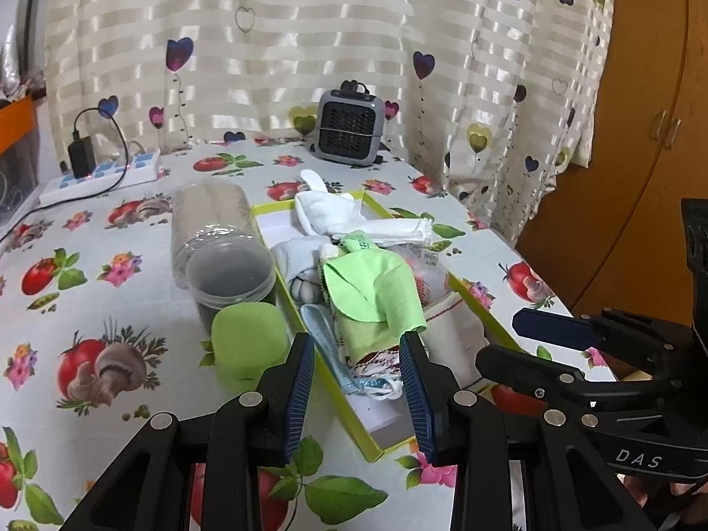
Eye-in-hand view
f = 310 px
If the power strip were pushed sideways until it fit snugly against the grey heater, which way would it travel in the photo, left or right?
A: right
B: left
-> A
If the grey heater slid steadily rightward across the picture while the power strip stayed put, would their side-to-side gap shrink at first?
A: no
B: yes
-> A
